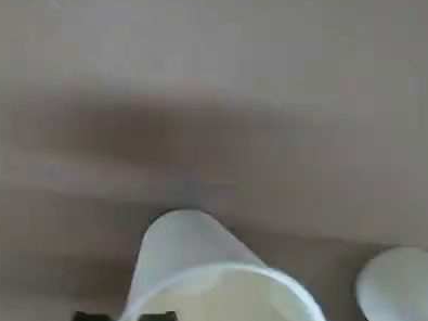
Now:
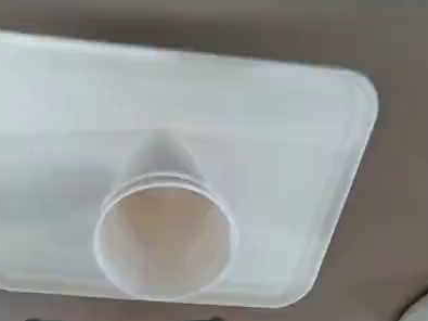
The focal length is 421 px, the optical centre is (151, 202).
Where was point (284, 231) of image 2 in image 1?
out of view
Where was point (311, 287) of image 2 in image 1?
out of view
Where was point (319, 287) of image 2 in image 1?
out of view
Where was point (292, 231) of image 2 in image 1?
out of view
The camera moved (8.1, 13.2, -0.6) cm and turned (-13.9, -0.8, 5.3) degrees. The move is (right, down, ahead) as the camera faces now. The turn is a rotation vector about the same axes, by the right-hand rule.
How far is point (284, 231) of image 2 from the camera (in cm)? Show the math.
Match in image 1: out of view, so can't triangulate
Estimated depth ≈ 35.7 cm
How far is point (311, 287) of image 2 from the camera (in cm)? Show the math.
Match in image 1: out of view, so can't triangulate
Estimated depth ≈ 39.2 cm
